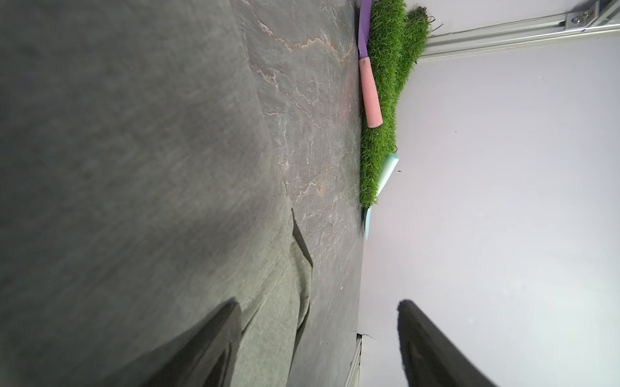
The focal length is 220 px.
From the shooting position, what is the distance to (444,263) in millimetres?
545

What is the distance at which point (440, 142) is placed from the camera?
0.531 metres

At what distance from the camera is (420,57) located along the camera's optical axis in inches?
20.72

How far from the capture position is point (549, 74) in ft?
1.461

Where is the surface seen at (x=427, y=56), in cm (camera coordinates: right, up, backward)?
(27.5, 30.3, -52.1)

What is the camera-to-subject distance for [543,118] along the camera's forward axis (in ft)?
1.487

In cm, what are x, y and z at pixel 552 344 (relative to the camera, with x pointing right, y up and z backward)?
(52.3, -31.5, -47.1)

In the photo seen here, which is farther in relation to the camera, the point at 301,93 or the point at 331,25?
the point at 331,25

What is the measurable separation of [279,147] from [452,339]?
0.664 m

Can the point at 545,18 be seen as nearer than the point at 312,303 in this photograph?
No

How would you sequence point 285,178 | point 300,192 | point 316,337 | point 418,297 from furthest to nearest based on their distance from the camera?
1. point 418,297
2. point 316,337
3. point 300,192
4. point 285,178

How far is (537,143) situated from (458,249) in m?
0.267

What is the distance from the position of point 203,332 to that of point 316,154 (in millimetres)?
181

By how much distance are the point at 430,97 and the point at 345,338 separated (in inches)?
21.59

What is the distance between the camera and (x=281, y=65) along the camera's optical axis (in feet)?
0.520

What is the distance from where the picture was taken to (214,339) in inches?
2.89

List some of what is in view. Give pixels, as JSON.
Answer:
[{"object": "fabric", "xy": [135, 167]}]

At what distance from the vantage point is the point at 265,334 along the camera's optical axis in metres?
0.142
